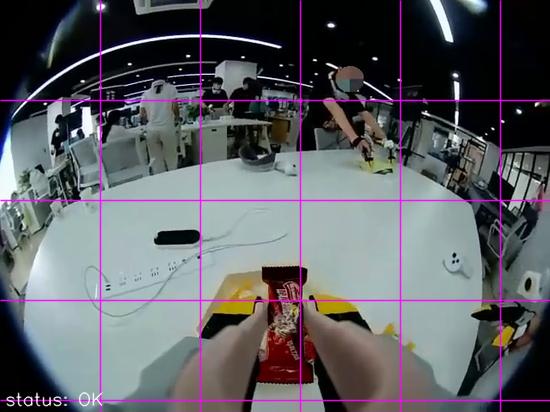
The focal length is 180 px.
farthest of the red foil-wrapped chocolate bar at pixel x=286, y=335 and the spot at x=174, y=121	spot at x=174, y=121
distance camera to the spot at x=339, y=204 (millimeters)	580
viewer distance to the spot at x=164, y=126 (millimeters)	1538
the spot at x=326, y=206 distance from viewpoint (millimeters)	564
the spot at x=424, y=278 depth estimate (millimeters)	319
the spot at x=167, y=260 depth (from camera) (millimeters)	317
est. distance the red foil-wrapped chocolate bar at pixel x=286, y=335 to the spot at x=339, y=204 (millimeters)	529
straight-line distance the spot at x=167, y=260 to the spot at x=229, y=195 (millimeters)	306
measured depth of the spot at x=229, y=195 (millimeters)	570
